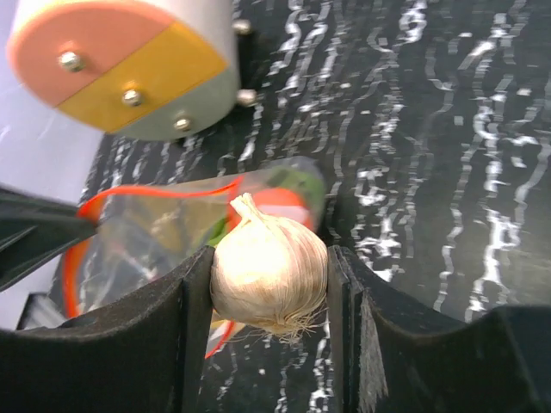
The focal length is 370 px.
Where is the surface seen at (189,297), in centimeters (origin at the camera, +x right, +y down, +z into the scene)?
(-2.3, 2.4, 10.1)

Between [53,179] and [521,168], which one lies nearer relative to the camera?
[521,168]

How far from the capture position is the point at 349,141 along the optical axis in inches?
16.64

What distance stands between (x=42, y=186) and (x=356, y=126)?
0.605 m

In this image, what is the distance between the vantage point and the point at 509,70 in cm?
34.2

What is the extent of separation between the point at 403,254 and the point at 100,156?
606 mm

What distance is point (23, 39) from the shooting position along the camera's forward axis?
0.370 m

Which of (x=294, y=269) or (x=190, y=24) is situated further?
(x=190, y=24)

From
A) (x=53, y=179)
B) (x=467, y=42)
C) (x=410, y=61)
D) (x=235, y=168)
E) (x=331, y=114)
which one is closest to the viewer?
(x=467, y=42)

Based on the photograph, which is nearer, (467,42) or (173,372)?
(173,372)

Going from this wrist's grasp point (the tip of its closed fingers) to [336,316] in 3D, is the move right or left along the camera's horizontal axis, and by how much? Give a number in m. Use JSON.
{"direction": "right", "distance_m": 0.021}

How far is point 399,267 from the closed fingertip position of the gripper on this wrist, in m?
0.245

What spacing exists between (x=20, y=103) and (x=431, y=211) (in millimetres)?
689

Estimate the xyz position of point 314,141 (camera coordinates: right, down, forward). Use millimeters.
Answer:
(48, -78, 451)

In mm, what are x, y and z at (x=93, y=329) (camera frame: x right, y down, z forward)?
(-33, 22, 69)

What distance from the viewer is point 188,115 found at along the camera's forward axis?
19.74 inches

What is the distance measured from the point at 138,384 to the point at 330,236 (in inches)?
13.90

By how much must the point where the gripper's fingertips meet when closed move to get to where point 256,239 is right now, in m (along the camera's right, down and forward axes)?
(-0.006, -0.007, -0.013)

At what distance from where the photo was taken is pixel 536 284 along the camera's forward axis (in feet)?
0.957

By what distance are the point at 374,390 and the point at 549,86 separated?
0.365 meters

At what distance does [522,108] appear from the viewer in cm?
32.8

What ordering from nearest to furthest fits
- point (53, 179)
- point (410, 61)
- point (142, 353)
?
point (142, 353), point (410, 61), point (53, 179)

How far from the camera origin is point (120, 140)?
701 mm

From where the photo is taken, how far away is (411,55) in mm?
405

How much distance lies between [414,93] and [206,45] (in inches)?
8.91

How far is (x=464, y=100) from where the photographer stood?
360 mm

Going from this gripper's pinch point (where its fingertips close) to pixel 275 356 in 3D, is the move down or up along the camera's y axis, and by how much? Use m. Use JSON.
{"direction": "down", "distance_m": 0.148}
